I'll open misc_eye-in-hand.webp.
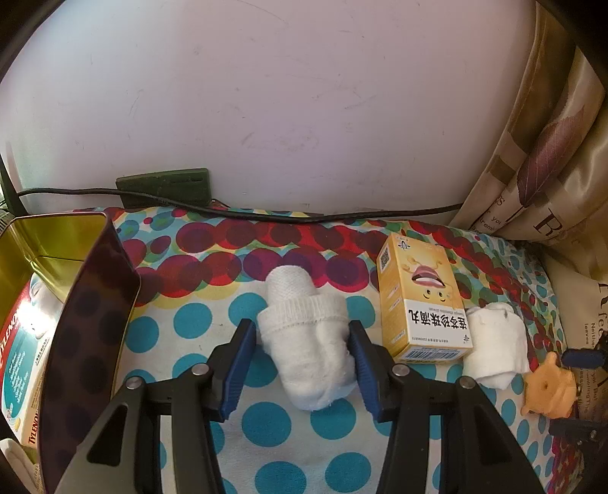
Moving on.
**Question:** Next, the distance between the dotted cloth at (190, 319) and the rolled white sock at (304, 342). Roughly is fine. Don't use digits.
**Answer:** Seven centimetres.

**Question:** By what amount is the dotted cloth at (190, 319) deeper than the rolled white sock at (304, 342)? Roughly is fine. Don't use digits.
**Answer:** Three centimetres.

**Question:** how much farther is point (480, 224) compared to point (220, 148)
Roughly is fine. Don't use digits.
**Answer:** Six centimetres.

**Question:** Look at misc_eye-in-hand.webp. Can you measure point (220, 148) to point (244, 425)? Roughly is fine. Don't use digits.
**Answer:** Nineteen centimetres.

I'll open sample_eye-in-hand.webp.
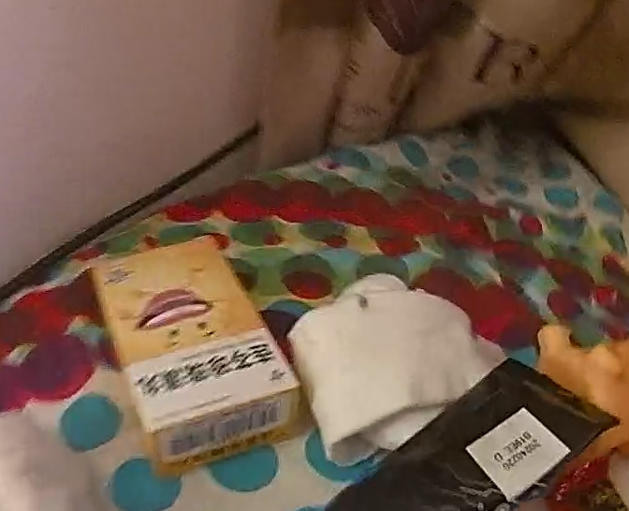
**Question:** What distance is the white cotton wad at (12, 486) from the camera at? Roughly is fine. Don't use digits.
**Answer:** Thirteen centimetres.

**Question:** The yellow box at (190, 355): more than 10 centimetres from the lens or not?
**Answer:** Yep.

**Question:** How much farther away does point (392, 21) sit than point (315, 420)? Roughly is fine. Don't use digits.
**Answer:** Eleven centimetres.

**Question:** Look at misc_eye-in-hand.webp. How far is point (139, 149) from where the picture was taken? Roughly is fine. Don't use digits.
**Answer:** Fifteen centimetres.

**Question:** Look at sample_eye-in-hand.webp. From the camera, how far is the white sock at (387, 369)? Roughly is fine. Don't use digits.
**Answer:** Eighteen centimetres.

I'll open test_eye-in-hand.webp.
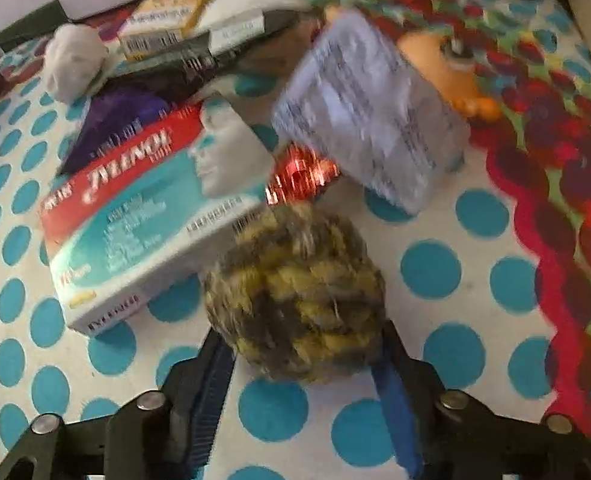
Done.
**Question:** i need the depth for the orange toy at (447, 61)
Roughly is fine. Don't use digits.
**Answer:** Twelve centimetres.

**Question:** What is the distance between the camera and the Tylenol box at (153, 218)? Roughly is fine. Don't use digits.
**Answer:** Thirteen centimetres.

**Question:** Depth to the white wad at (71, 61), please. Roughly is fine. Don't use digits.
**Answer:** Nineteen centimetres.

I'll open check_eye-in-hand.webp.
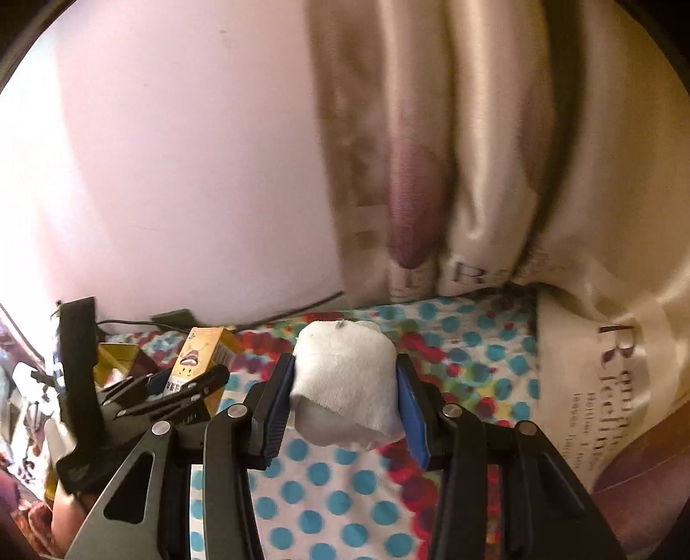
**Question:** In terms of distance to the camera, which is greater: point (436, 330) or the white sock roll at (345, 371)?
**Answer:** Point (436, 330).

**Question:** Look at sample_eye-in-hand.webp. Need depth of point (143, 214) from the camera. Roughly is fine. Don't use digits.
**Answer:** Twenty-nine centimetres.

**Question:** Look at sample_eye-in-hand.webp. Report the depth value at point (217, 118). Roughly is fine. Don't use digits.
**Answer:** Thirty centimetres.

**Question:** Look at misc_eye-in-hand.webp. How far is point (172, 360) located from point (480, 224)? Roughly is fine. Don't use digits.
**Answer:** Thirty-four centimetres.

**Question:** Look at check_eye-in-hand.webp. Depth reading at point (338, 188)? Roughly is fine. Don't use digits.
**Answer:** Twenty-five centimetres.

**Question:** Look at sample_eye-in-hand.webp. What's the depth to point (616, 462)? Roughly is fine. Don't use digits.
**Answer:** Twenty centimetres.

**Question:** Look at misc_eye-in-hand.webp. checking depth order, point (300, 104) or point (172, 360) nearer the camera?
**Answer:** Point (172, 360).

